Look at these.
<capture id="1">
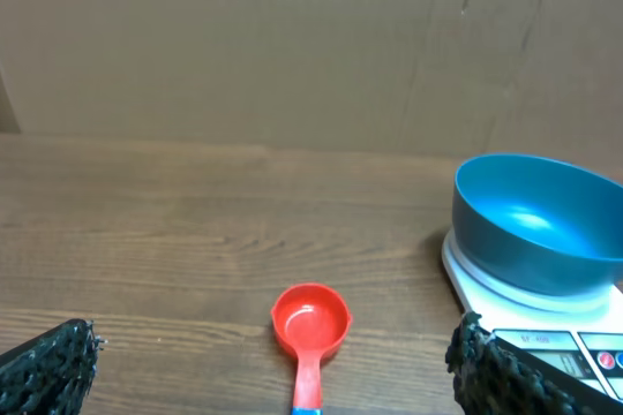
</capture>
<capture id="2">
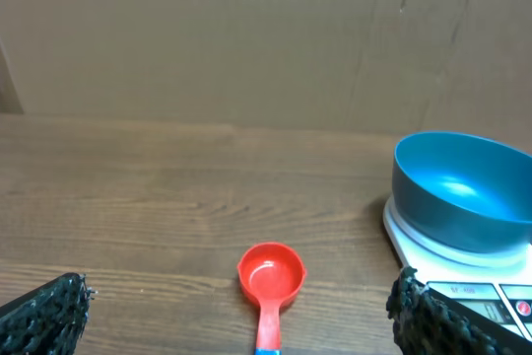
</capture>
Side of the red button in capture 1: right.
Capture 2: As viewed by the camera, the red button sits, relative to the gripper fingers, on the right.
